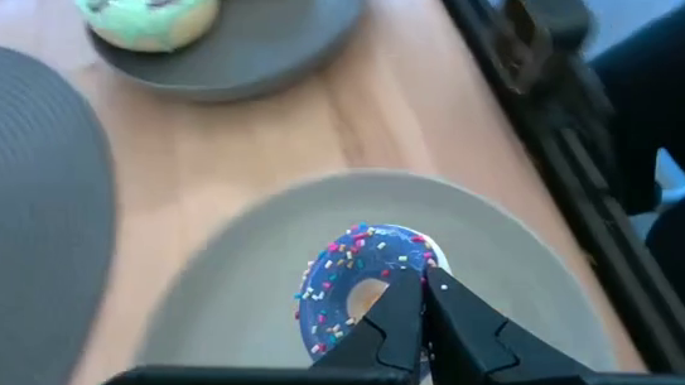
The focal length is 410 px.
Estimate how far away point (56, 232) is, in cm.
22.8
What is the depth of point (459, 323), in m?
0.073
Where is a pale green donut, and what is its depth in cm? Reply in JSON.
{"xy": [136, 18], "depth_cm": 24.5}
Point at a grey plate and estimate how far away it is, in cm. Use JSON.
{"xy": [283, 27], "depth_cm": 28.2}
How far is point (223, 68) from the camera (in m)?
0.264
